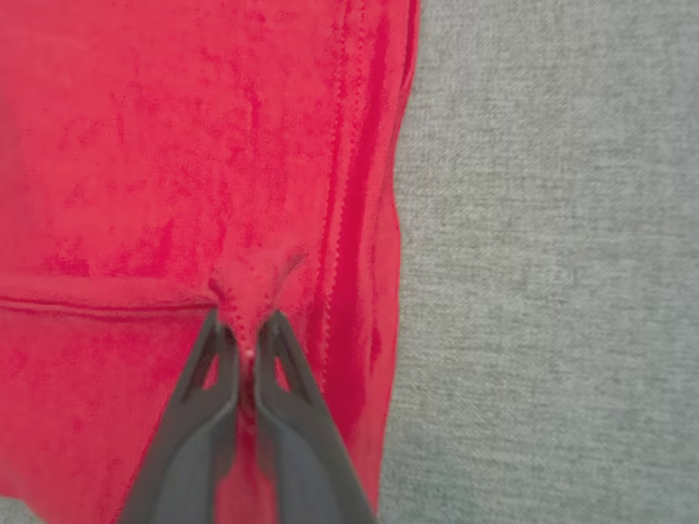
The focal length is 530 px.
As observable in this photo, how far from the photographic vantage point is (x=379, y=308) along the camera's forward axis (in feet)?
0.419

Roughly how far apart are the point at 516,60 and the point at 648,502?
0.102 m

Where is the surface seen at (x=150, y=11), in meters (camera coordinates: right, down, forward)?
(-0.060, -0.077, 0.153)

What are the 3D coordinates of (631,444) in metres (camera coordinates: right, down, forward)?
(0.056, 0.037, 0.121)

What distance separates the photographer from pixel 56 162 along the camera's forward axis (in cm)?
14.0

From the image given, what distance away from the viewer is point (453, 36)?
14.5 centimetres

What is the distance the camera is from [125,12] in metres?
0.153

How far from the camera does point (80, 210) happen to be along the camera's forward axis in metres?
0.136

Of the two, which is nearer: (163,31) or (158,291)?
(158,291)

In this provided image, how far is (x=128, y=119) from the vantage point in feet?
0.472

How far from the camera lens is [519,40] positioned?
0.144 metres

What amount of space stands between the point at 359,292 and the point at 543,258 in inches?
1.61

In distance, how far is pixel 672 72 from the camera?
139 mm

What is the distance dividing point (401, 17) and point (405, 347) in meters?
0.085

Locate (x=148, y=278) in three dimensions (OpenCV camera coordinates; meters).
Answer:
(-0.052, 0.004, 0.130)

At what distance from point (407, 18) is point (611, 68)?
4.9 centimetres

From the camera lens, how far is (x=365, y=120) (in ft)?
0.450

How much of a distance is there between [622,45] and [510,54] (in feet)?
0.081

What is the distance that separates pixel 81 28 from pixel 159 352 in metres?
0.106

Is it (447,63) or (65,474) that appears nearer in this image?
(65,474)
